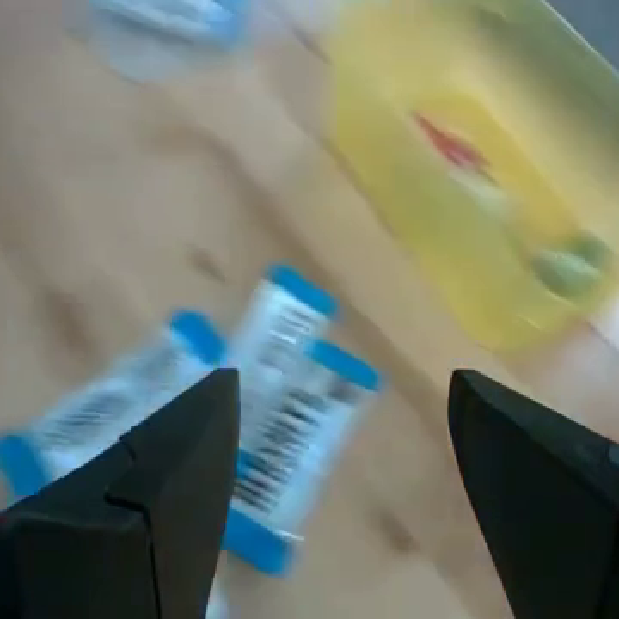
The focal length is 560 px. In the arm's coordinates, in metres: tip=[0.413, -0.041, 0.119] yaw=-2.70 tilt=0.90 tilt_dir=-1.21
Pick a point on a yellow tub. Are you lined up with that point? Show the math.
Yellow tub: pixel (537, 183)
Going straight down, the gripper lands at: (303, 520)
Offset right in the picture ≈ 0.136 m
Offset up in the picture ≈ 0.188 m
Picture right, in the arm's axes = (cos(yaw), sin(yaw)) = (cos(-2.70), sin(-2.70)) = (-0.904, -0.427)
Picture up, in the arm's axes = (-sin(yaw), cos(yaw)) = (0.427, -0.904)
Move = offset right × picture right + offset up × picture up = 0.136 × (-0.904, -0.427) + 0.188 × (0.427, -0.904) = (-0.043, -0.228) m
Target = tip + move = (0.413, -0.041) + (-0.043, -0.228) = (0.370, -0.269) m
Distance to move = √((-0.043)² + (-0.228)²) = 0.232 m
Lined up (within 0.02 m)? 0.232 ≥ 0.02, so no
